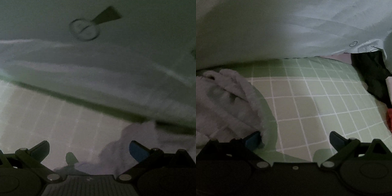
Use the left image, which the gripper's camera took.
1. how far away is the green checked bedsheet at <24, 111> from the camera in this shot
9 in
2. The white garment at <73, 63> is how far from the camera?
7 in
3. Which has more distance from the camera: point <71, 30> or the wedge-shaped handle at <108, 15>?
point <71, 30>
